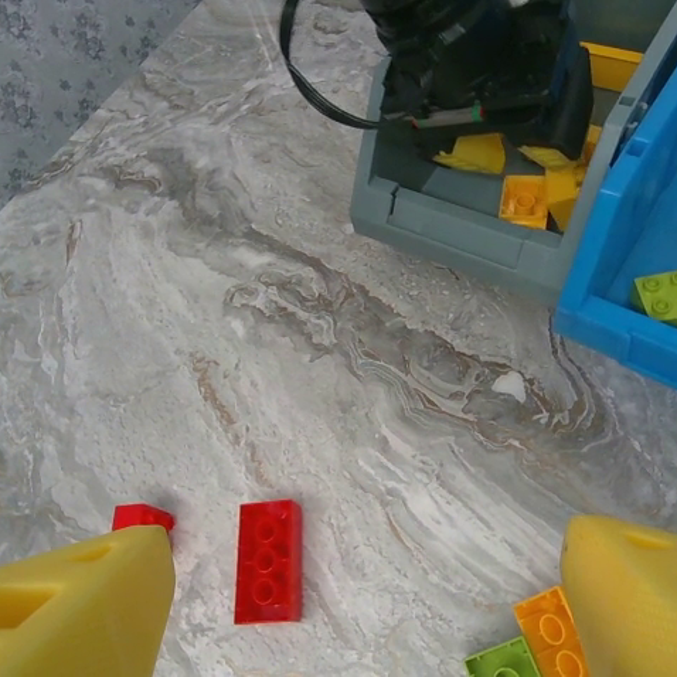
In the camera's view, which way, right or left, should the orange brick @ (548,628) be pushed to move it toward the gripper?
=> left
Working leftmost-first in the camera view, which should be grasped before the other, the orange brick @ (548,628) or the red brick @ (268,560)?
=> the red brick
